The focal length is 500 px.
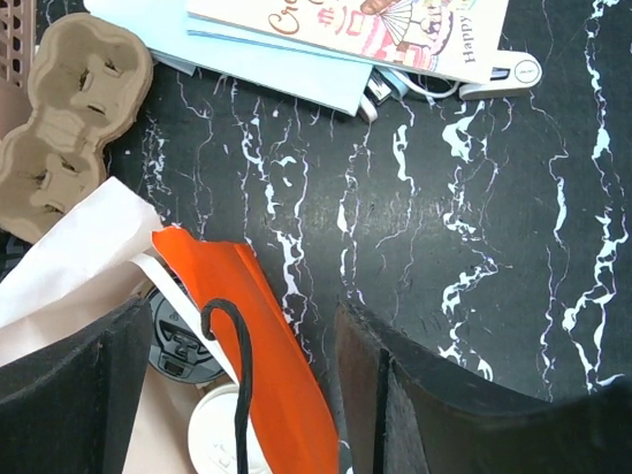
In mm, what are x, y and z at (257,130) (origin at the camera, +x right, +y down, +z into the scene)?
(-59, -105, 491)

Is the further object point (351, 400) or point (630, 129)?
point (630, 129)

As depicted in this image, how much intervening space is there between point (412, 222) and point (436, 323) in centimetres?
9.8

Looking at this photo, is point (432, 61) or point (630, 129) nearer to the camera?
point (432, 61)

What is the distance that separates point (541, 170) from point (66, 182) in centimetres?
45.7

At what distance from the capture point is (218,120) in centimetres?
49.2

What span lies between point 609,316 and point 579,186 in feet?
0.397

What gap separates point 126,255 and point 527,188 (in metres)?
0.371

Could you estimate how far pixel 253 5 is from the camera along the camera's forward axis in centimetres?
43.9

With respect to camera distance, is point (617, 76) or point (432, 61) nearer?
point (432, 61)

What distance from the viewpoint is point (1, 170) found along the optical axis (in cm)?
43.9

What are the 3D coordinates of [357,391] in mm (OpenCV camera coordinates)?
(9, 36, 116)

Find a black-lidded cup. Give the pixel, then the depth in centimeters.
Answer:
(180, 342), 37.8 centimeters

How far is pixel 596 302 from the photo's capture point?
0.477 metres

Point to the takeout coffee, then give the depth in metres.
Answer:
[212,442], 0.378 metres

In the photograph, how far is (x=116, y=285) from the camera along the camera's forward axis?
0.309 m

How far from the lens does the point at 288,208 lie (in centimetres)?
48.8

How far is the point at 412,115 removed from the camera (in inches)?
19.14

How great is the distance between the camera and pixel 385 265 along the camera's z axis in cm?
48.4
